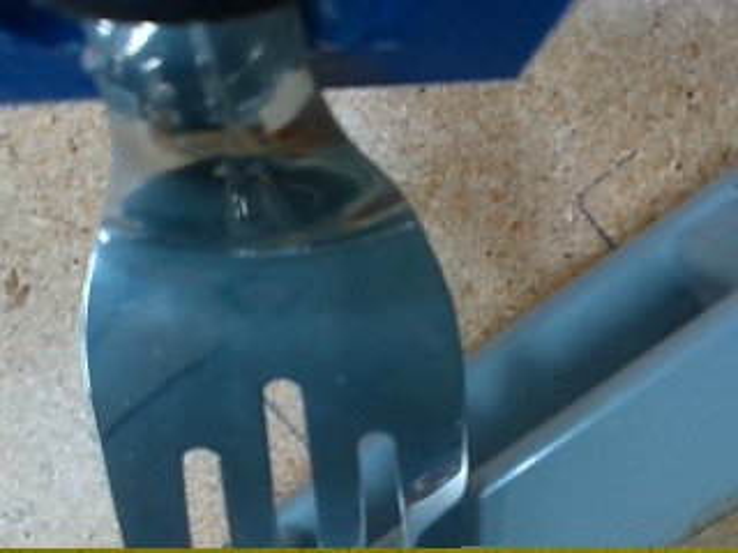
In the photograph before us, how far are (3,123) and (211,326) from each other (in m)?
0.119

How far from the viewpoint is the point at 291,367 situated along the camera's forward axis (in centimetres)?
8.2

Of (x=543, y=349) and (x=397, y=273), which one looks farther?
(x=543, y=349)

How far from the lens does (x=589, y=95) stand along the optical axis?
0.147m

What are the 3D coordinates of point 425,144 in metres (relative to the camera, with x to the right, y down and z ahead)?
(0.010, -0.028, 0.153)

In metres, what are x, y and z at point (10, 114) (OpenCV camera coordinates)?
(-0.086, -0.037, 0.166)

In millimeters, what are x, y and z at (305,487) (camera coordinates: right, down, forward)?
(-15, 44, 145)

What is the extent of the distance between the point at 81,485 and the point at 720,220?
0.522 ft

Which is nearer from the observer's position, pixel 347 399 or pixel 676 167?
pixel 347 399

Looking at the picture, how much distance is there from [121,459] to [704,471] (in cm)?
7.2

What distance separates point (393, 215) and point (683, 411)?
0.045 meters

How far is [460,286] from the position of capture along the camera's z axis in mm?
157

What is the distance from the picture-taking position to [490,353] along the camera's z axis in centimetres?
13.5

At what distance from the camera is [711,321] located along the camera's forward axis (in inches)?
3.45

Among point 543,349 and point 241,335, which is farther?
point 543,349

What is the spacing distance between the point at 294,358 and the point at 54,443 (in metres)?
0.126

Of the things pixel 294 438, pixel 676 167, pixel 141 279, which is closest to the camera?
pixel 141 279

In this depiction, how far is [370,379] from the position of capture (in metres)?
0.083

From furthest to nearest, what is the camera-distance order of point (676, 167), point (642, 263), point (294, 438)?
point (294, 438) → point (676, 167) → point (642, 263)

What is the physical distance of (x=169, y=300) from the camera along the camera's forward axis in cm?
7.9

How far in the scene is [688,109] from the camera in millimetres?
145

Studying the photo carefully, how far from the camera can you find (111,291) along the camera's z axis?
0.078 m
